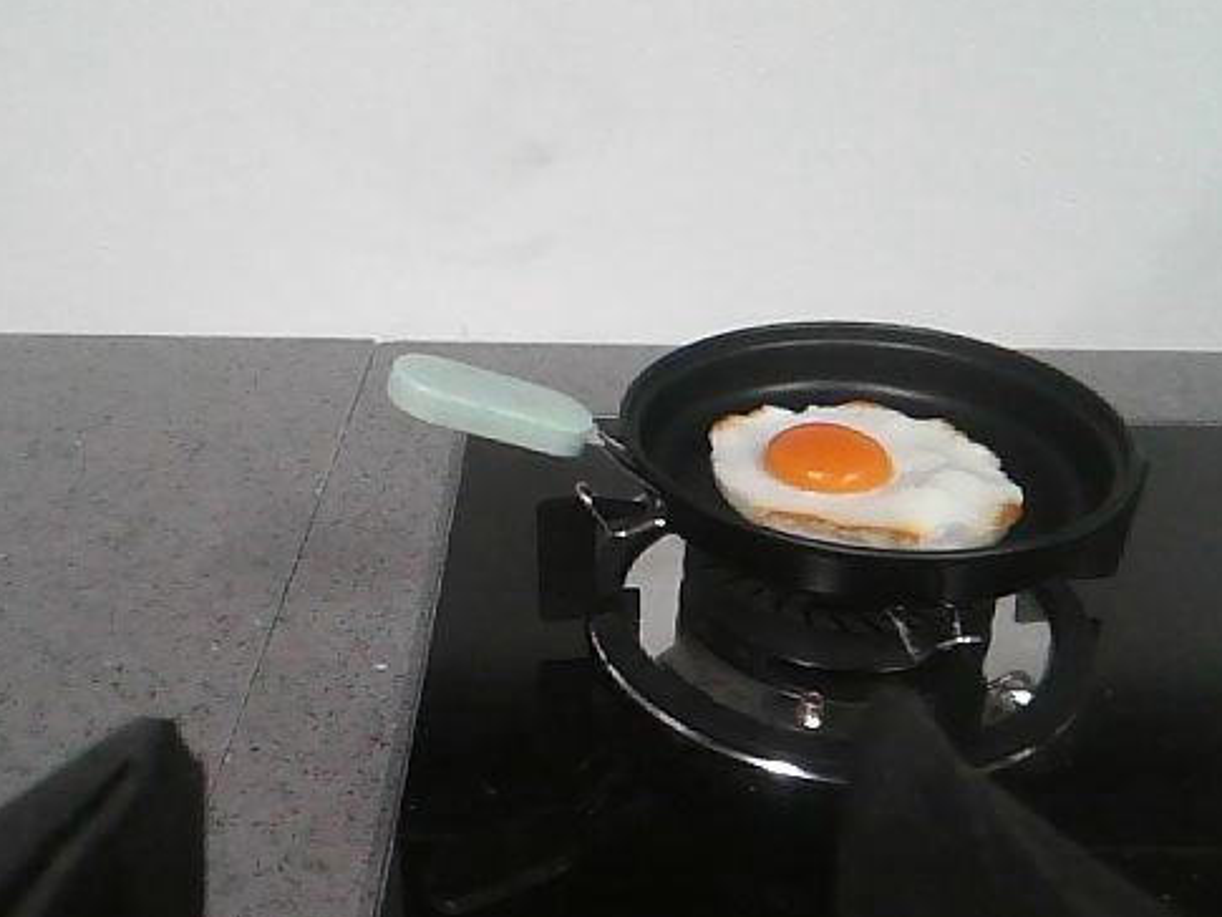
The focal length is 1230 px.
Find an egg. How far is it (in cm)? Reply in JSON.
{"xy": [862, 472], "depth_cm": 41.0}
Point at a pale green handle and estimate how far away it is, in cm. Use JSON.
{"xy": [459, 396], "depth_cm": 36.6}
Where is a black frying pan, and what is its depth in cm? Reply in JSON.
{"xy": [1059, 439], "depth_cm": 43.7}
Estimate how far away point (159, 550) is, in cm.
51.5
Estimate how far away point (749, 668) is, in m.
0.42
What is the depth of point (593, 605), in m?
0.44
